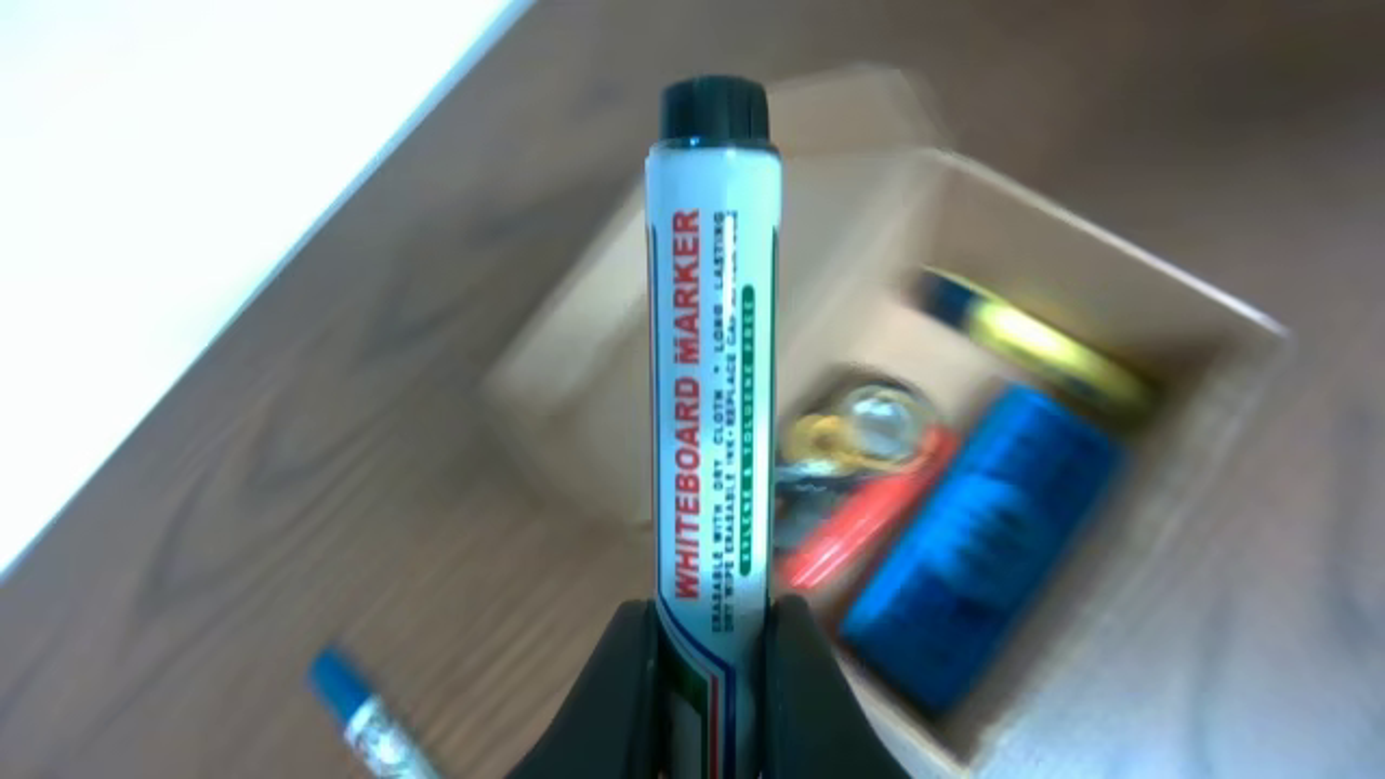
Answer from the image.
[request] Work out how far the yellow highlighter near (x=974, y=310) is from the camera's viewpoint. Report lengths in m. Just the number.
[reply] 0.34
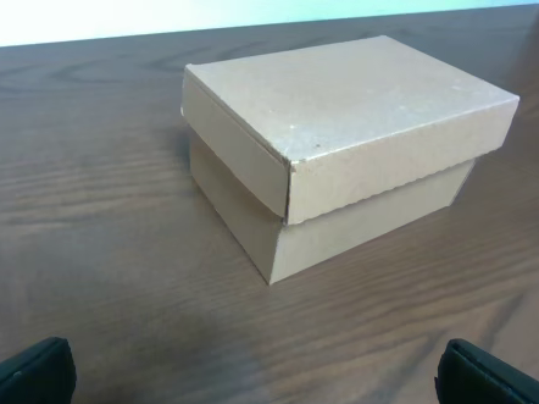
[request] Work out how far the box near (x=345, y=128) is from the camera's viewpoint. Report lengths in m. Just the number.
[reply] 0.22
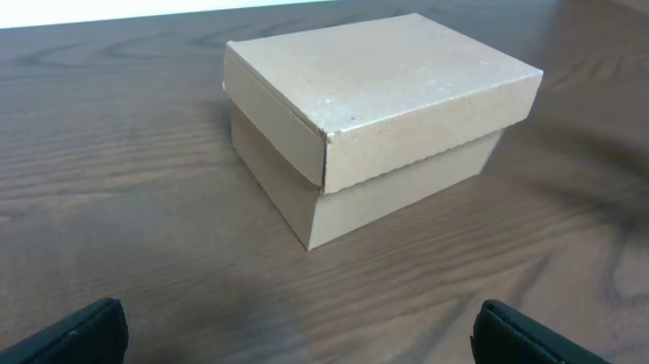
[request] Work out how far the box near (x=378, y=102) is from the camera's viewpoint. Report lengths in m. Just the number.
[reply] 0.23
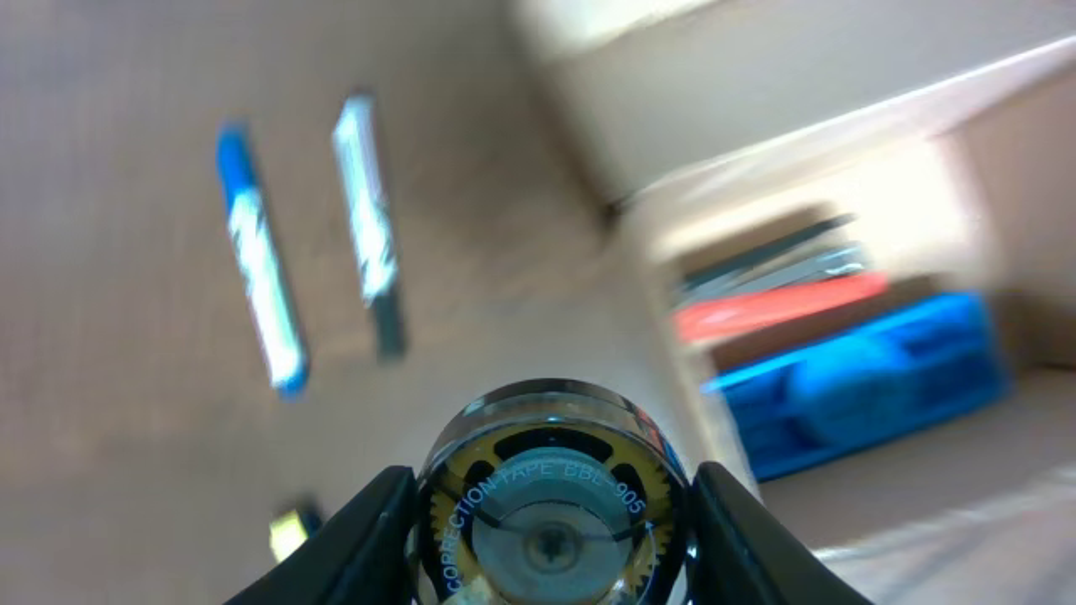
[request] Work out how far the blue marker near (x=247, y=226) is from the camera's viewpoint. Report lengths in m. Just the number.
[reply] 0.29
